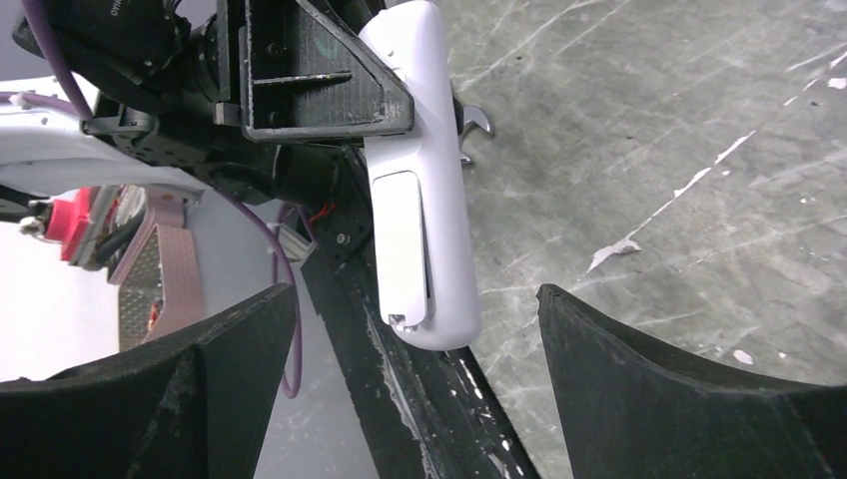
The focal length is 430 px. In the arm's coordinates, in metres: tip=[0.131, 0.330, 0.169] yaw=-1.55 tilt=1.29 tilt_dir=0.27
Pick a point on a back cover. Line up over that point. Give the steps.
Back cover: at (400, 244)
Where the gripper would land: (460, 301)
Error right in the picture ≈ -0.017 m
Error up in the picture ≈ 0.022 m
Picture right, in the arm's axes = (cos(yaw), sin(yaw)) = (cos(-1.55), sin(-1.55)) = (0.021, -1.000)
Picture up, in the arm's axes = (-sin(yaw), cos(yaw)) = (1.000, 0.021)
Move = error right × picture right + error up × picture up = -0.017 × (0.021, -1.000) + 0.022 × (1.000, 0.021) = (0.022, 0.017) m
New position = tip + move = (0.131, 0.330) + (0.022, 0.017) = (0.153, 0.347) m
Distance to move = √(0.022² + 0.017²) = 0.028 m
Already lined up (within 0.02 m)? 0.028 ≥ 0.02, so no
